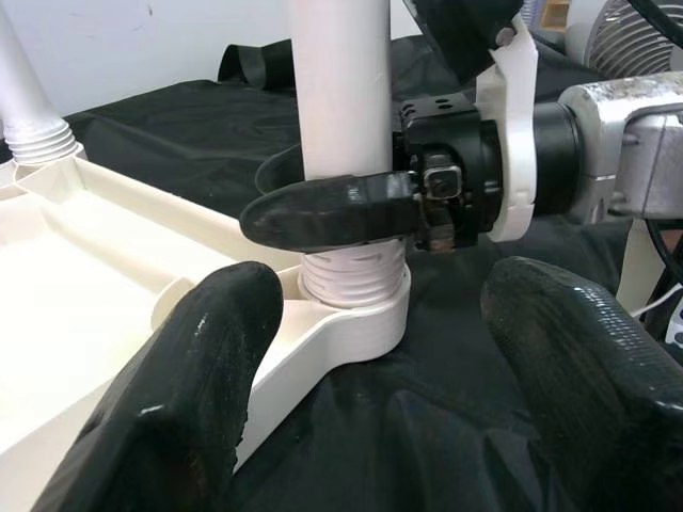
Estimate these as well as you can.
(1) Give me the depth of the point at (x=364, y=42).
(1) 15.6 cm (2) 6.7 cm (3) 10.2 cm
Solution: 1
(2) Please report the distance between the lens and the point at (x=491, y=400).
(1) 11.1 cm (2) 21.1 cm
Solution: 2
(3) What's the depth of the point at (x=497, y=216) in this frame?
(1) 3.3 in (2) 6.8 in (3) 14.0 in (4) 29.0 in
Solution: 2
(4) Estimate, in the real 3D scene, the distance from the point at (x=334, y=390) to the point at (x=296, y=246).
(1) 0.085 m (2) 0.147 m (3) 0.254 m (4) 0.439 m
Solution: 1
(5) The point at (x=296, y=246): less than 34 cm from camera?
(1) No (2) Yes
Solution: 2
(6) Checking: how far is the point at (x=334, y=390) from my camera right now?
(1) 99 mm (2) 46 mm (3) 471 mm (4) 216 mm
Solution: 4
